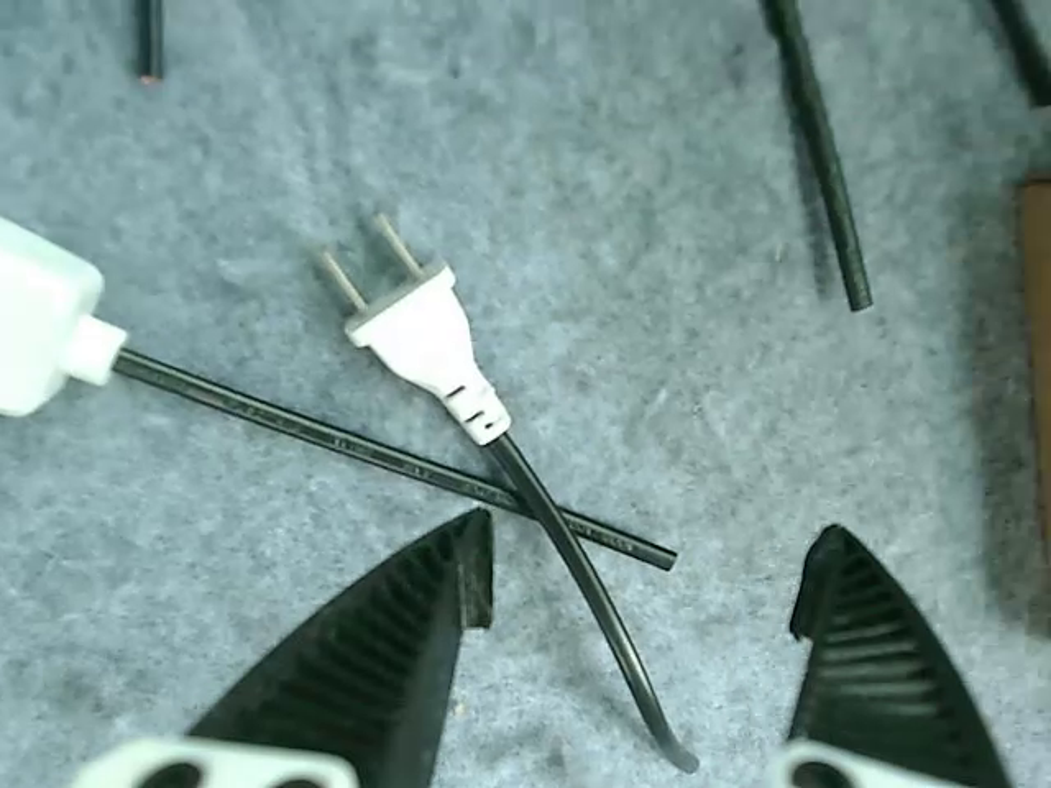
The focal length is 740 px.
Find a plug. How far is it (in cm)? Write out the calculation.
Pixel: (417, 329)
Endpoints: (392, 370), (454, 294)
Apparent span = √((454 − 392)² + (370 − 294)²) = 98 px
Physical span ≈ 2.0 cm
Distance from the camera = focal length × physical span / apparent span = 740 × 2.0 / 98 = 15.1 cm
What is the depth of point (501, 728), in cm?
19.1
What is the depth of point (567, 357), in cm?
16.7
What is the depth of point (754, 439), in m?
0.18
